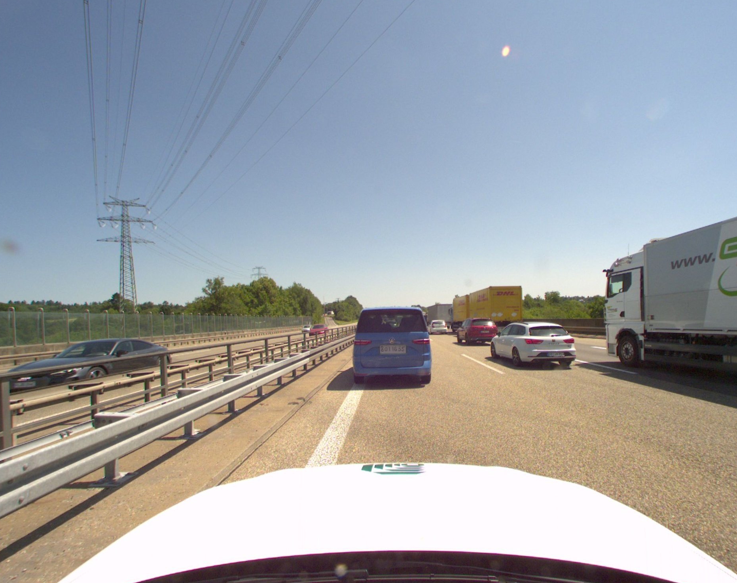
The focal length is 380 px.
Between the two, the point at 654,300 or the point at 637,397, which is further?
the point at 654,300

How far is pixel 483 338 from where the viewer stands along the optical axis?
2170 cm

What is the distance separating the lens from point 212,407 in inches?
187

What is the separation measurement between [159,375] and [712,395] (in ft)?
35.7

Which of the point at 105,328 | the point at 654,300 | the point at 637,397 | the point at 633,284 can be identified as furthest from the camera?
the point at 105,328

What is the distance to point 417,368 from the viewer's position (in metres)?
8.64

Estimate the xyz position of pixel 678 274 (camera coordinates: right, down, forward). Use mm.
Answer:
(7919, -418, 9436)

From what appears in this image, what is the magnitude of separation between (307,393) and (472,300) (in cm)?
2988

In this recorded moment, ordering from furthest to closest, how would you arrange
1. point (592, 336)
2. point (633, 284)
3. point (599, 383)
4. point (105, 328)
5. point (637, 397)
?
point (105, 328) → point (592, 336) → point (633, 284) → point (599, 383) → point (637, 397)

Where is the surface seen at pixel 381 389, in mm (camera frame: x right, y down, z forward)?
(294, 2143, 8306)

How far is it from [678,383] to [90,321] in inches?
1479

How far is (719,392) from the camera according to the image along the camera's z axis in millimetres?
7178

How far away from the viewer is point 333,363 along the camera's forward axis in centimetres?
1325

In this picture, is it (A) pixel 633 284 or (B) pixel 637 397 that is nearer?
(B) pixel 637 397

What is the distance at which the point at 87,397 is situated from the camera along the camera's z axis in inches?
258

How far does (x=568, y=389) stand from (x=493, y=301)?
22.1 metres

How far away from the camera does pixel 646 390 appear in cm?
754

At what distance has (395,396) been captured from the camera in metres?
7.74

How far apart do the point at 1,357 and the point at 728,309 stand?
114 ft

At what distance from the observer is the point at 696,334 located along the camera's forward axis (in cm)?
901

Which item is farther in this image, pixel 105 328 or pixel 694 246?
pixel 105 328

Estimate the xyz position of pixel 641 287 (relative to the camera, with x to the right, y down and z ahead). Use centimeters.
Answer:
(917, -12, 1246)

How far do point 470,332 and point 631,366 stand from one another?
10.9m
